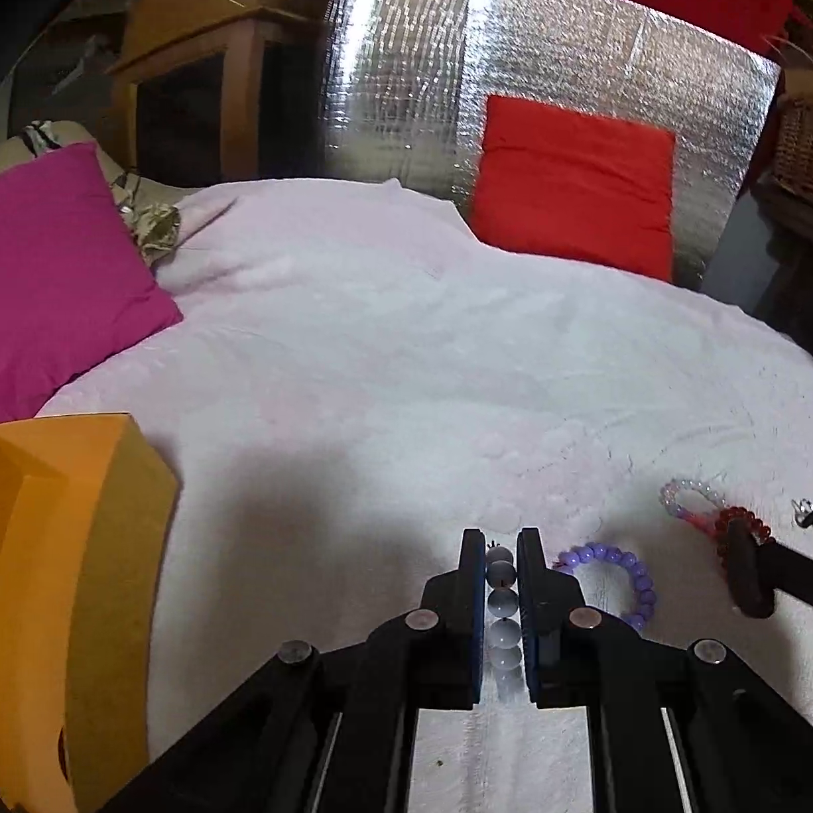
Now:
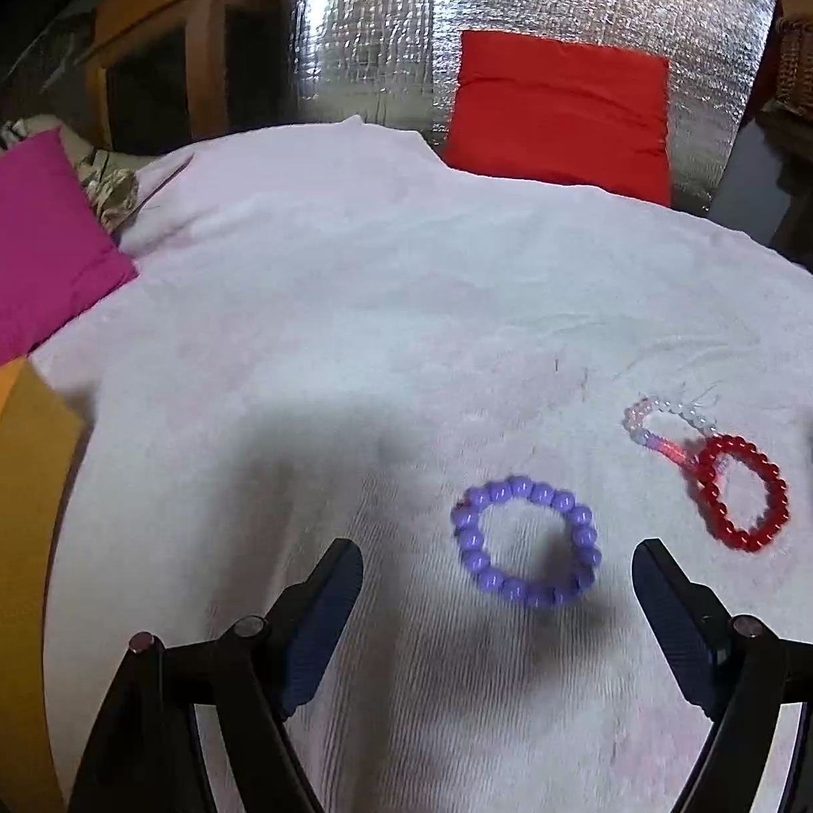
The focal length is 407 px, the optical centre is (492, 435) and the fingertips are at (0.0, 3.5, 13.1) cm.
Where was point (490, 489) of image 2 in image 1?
[577, 553]
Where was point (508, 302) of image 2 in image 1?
[558, 393]
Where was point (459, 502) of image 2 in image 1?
[556, 562]
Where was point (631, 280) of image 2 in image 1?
[654, 370]
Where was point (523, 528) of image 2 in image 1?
[602, 579]
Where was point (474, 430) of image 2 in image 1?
[556, 507]
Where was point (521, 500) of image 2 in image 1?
[599, 560]
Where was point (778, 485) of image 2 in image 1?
[771, 543]
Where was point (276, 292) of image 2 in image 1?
[341, 365]
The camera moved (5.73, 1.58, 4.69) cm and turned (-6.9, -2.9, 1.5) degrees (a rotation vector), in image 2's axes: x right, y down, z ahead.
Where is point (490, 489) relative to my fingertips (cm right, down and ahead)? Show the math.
Same point in image 1: (577, 553)
Lens distortion: small
Without the rotation = (577, 553) rotated by (6.9, 2.9, -1.5) degrees = (599, 500)
Shift in x = 599 - 490 = 109 px
Pixels from centre = 599 - 492 = 107 px
Depth = (focal length * move right - pixels from centre * move ahead) / shift = (407 * 5.73 - 107 * 4.69) / 109 = (2332.11 - 501.83) / 109 = 1830.28 / 109 = 16.8 cm
Right of the camera = (x - centre x) * depth / focal length = (490 - 492) * 16.8 / 407 = -0.1 cm
Down from the camera = (y - centre y) * depth / focal length = (489 - 435) * 16.8 / 407 = 2.2 cm
From the fingertips = (right, down, depth) - fingertips = (-0.1, 2.2, 16.8) - (0.0, 3.5, 13.1) = (-0.1, -1.3, 3.7) cm
Between the fingers? no
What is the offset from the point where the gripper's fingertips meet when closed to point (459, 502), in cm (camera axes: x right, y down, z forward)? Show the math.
Same point in image 1: (556, 562)
Lens distortion: small
Without the rotation = (556, 562) rotated by (6.9, 2.9, -1.5) degrees = (578, 509)
Shift in x = 578 - 459 = 119 px
Pixels from centre = 578 - 492 = 86 px
Depth = (focal length * move right - pixels from centre * move ahead) / shift = (407 * 5.73 - 86 * 4.69) / 119 = (2332.11 - 403.34) / 119 = 1928.77 / 119 = 16.2 cm
Right of the camera = (x - centre x) * depth / focal length = (459 - 492) * 16.2 / 407 = -1.3 cm
Down from the camera = (y - centre y) * depth / focal length = (502 - 435) * 16.2 / 407 = 2.7 cm
From the fingertips = (right, down, depth) - fingertips = (-1.3, 2.7, 16.2) - (0.0, 3.5, 13.1) = (-1.3, -0.8, 3.1) cm
Between the fingers? no
